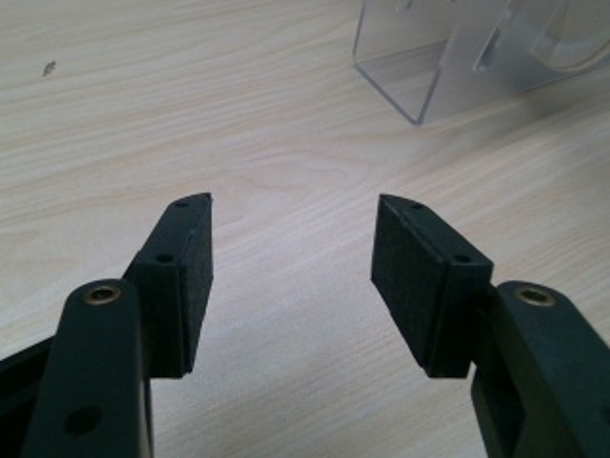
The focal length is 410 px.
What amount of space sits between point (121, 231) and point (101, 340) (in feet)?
0.40

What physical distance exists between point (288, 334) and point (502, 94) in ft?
0.62

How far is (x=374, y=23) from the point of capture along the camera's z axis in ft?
0.79

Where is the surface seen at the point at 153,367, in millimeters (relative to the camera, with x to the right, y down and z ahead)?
(-30, 27, 79)

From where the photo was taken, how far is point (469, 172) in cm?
21.1

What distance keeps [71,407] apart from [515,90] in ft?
0.88

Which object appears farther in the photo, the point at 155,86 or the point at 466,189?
the point at 155,86

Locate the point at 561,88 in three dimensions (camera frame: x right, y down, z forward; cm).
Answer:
(15.3, -8.4, 26.2)

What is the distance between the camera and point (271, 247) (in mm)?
173

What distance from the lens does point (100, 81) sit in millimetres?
229

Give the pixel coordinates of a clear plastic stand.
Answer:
(443,58)

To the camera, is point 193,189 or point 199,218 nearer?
point 199,218

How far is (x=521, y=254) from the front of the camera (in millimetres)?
184

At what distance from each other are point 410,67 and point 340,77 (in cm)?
4.4

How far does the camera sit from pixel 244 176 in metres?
0.20

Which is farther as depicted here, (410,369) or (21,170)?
(21,170)

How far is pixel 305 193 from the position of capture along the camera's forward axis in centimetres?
19.2

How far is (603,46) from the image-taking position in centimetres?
18.2
